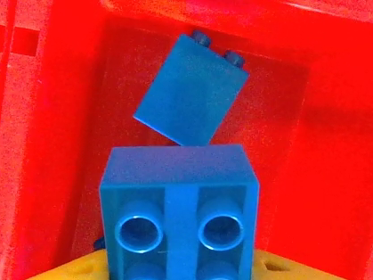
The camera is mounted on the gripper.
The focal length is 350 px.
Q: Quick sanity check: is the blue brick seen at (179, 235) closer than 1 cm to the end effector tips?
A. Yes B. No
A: B
